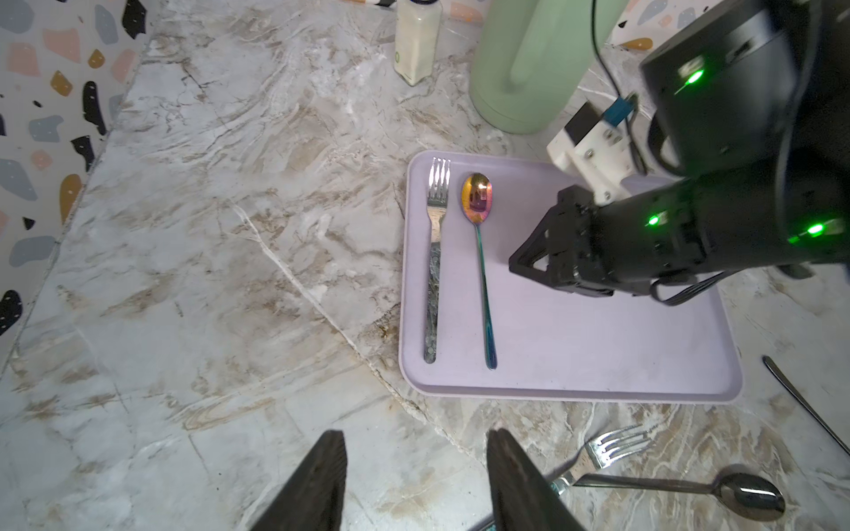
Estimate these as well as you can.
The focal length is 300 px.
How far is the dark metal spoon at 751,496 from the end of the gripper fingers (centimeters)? 39.4 centimeters
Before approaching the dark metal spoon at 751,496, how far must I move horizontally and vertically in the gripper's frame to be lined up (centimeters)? 31.4 centimeters to the right, then 21.7 centimeters down
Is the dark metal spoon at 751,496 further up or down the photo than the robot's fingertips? down
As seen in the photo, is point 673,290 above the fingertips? yes
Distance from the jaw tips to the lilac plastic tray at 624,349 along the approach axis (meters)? 0.194 meters
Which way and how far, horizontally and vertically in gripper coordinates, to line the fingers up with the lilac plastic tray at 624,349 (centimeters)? 22.5 centimeters to the right, then 13.1 centimeters down
